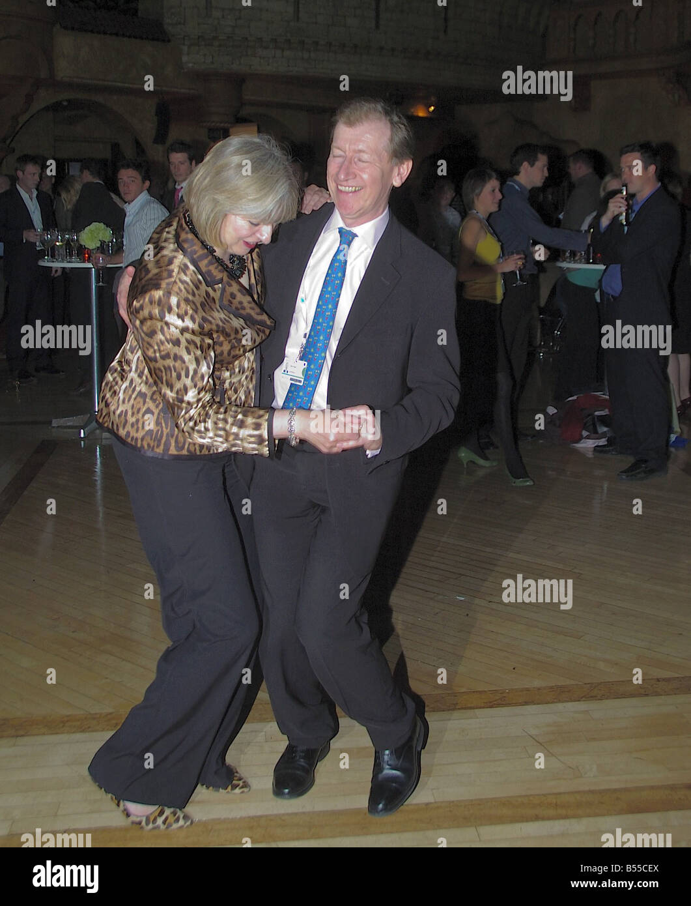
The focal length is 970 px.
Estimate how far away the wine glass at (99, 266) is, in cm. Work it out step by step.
Edge pixels: (101, 241), (101, 285)
Actual span ≈ 28.7 cm
Apparent span = 285 - 241 = 44 px
Distance = focal length × actual span / apparent span = 970 × 28.7 / 44 = 632.7 cm
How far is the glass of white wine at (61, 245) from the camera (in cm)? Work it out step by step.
Edge pixels: (61, 231), (59, 262)
Actual span ≈ 21.4 cm
Apparent span = √((61 - 59)² + (262 - 231)²) = 31 px
Distance = focal length × actual span / apparent span = 970 × 21.4 / 31 = 669.6 cm
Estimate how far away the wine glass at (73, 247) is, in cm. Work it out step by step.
Edge pixels: (73, 231), (73, 261)
Actual span ≈ 21.5 cm
Apparent span = 261 - 231 = 30 px
Distance = focal length × actual span / apparent span = 970 × 21.5 / 30 = 695.2 cm
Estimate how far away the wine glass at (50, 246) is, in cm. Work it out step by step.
Edge pixels: (53, 229), (48, 260)
Actual span ≈ 21.6 cm
Apparent span = √((53 - 48)² + (260 - 229)²) = 31 px
Distance = focal length × actual span / apparent span = 970 × 21.6 / 31 = 675.9 cm
